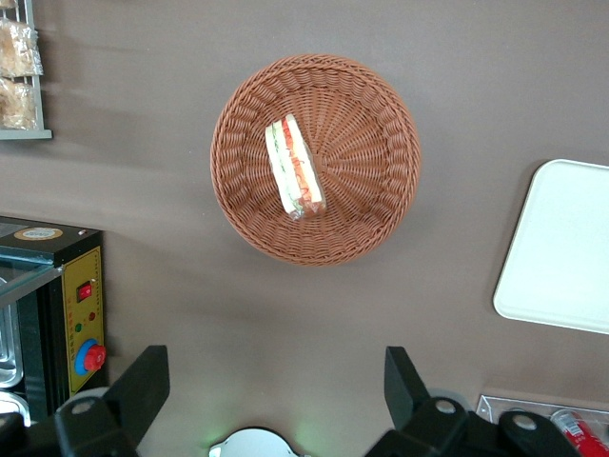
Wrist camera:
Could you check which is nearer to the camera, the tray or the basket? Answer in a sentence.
Between the tray and the basket, the one closer to the camera is the basket.

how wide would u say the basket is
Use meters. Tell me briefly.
Measured across, the basket comes to 0.293 metres.

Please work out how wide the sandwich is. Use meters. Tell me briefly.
The sandwich is roughly 0.055 metres across.

